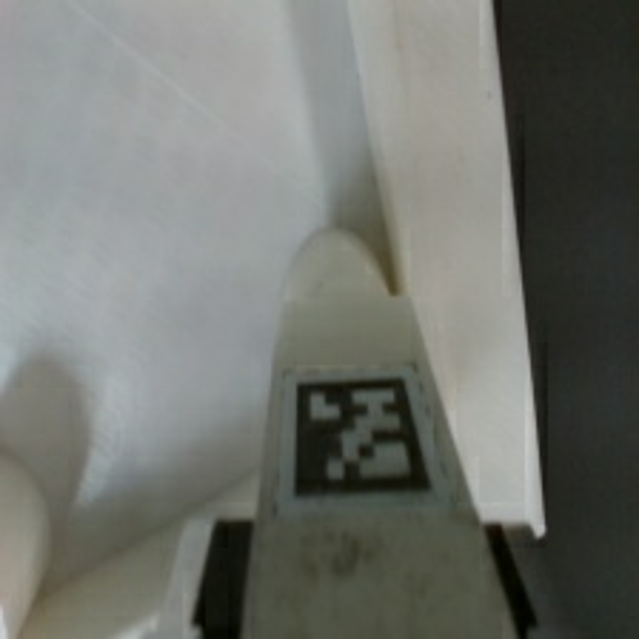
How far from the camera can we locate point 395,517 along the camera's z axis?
64 millimetres

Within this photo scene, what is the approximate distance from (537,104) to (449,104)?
45mm

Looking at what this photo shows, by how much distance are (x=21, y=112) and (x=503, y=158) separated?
0.407ft

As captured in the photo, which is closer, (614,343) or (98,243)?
(98,243)

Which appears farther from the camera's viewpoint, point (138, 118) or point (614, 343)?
point (614, 343)

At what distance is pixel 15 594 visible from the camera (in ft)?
0.424

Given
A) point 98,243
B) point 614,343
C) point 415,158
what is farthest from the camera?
point 614,343

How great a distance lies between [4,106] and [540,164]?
0.151m

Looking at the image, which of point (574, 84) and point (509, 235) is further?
point (574, 84)

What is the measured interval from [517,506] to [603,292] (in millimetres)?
53

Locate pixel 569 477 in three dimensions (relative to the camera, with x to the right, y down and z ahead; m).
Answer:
(0.086, 0.032, 0.159)

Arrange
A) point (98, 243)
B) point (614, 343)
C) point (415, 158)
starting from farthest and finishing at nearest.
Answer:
point (614, 343)
point (98, 243)
point (415, 158)

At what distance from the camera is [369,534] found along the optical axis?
62 mm

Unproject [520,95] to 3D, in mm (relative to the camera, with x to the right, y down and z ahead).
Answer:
(57, -36, 130)

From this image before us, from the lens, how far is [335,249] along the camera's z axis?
0.125 m

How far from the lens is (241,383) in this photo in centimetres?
14.1

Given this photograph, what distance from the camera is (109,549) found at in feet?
0.491

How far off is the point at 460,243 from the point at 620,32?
66mm

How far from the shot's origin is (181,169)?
0.415 feet

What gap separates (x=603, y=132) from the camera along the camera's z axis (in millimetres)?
135

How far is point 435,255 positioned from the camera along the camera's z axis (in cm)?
11.0

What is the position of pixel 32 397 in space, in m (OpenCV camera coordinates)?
(-0.088, 0.014, 0.137)

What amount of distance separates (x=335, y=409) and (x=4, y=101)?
0.104 m
